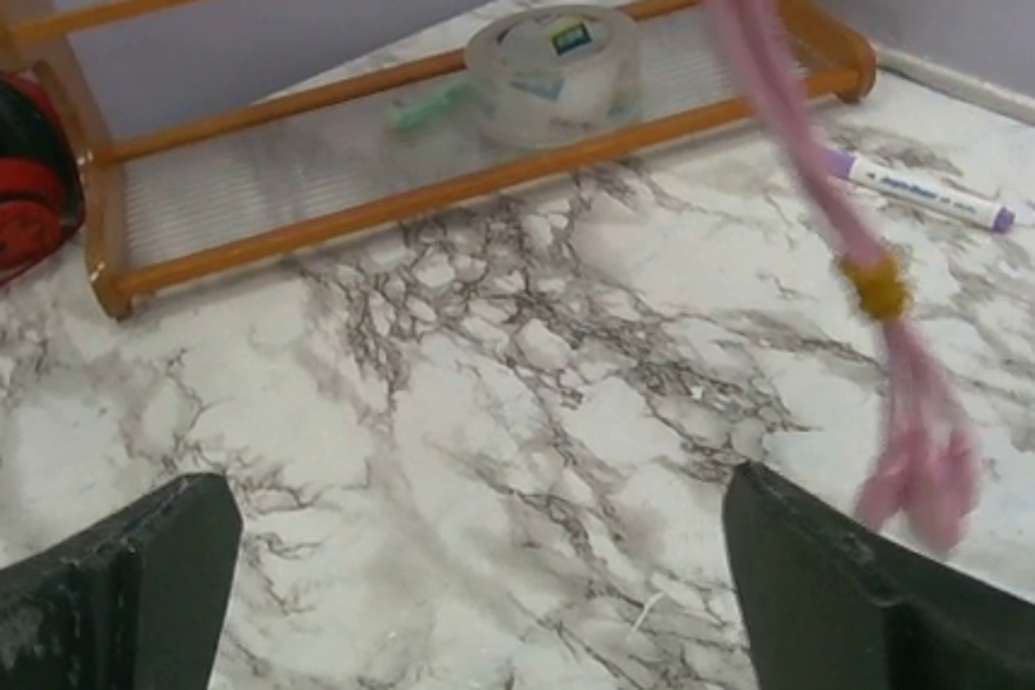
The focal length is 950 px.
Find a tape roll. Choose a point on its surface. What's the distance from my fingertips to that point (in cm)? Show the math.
Where the fingertips would meet: pixel (469, 490), depth ≈ 14.9 cm
Tape roll: pixel (556, 71), depth ≈ 56.7 cm
Ahead = object depth − fingertip depth = 56.7 − 14.9 = 41.8 cm
Right of the fingertips ≈ 3.5 cm
Down from the fingertips ≈ -19.7 cm
Straight-line distance = √(ahead² + right² + down²) = √(41.8² + 3.5² + (-19.7)²) = 46.3 cm
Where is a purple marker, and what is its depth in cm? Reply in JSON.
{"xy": [910, 189], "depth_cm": 52.7}
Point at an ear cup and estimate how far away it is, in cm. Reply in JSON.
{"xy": [3, 124], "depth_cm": 60.3}
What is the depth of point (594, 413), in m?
0.445
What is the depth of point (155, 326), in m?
0.541
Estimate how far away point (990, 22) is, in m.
0.597
